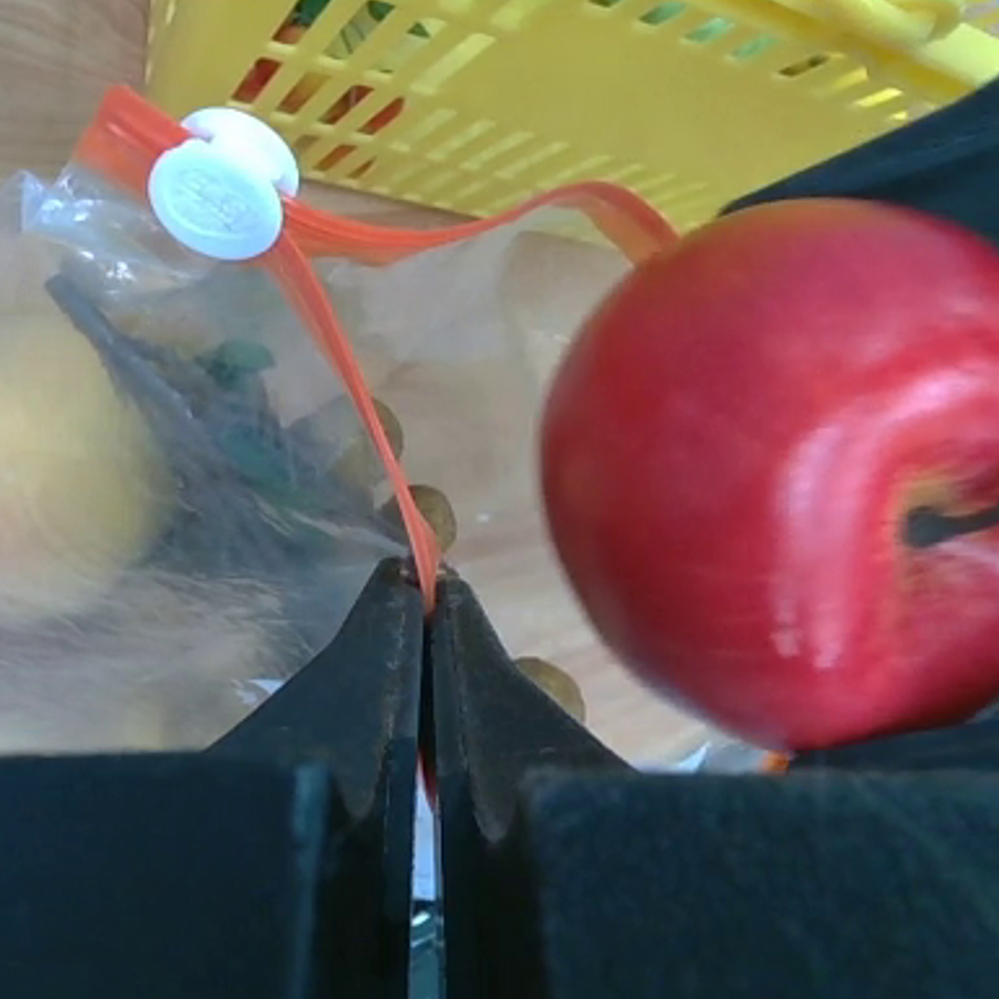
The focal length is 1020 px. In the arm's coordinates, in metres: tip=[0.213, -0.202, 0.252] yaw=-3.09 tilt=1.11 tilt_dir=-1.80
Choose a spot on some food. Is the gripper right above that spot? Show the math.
Food: at (826, 434)
Where the gripper would land: (99, 613)
Offset right in the picture: about 0.023 m
Offset up in the picture: about 0.017 m
Picture right, in the arm's axes = (cos(yaw), sin(yaw)) = (cos(-3.09), sin(-3.09)) = (-0.999, -0.052)
Picture up, in the arm's axes = (-sin(yaw), cos(yaw)) = (0.052, -0.999)
Move = offset right * picture right + offset up * picture up = 0.023 * (-0.999, -0.052) + 0.017 * (0.052, -0.999) = (-0.022, -0.018) m
New position = tip + move = (0.213, -0.202) + (-0.022, -0.018) = (0.191, -0.220) m
Distance to move = sqrt((-0.022)^2 + (-0.018)^2) = 0.028 m
Lined up (within 0.02 m)? 0.028 >= 0.02, so no
